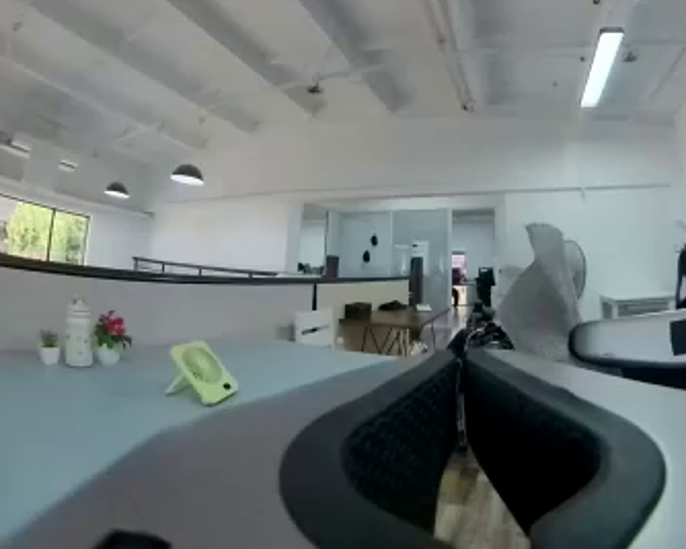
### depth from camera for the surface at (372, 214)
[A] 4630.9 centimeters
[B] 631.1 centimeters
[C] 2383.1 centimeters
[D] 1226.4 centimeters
B

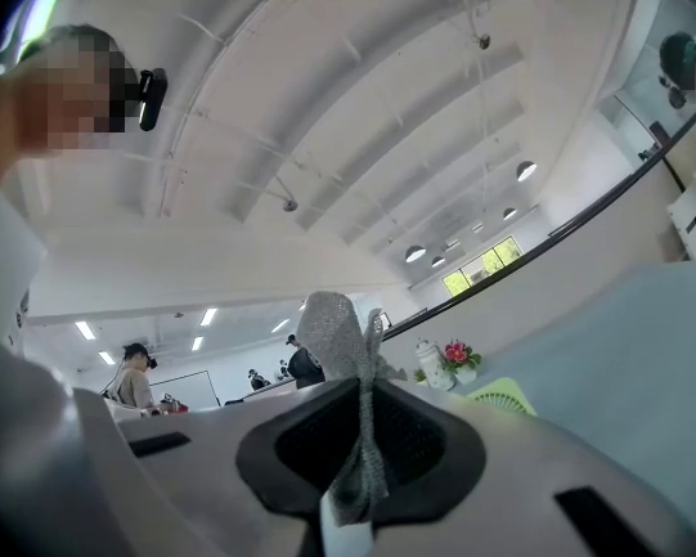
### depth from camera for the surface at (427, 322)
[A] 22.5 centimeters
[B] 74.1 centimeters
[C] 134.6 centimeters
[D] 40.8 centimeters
B

